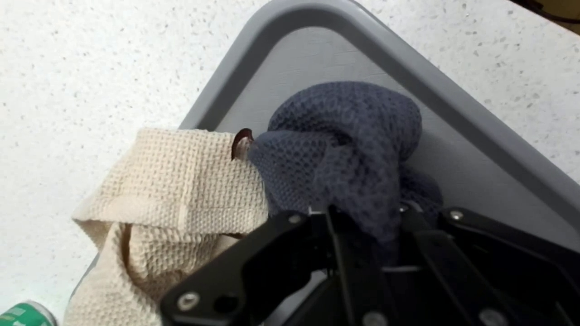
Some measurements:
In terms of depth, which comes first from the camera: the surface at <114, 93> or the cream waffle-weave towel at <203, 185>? the cream waffle-weave towel at <203, 185>
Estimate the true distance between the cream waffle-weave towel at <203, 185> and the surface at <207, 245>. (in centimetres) 4.5 centimetres
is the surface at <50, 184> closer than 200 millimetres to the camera no
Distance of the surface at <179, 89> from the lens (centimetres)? 26.5 centimetres
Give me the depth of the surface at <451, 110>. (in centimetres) 21.0 centimetres
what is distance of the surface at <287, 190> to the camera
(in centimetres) 17.1 centimetres
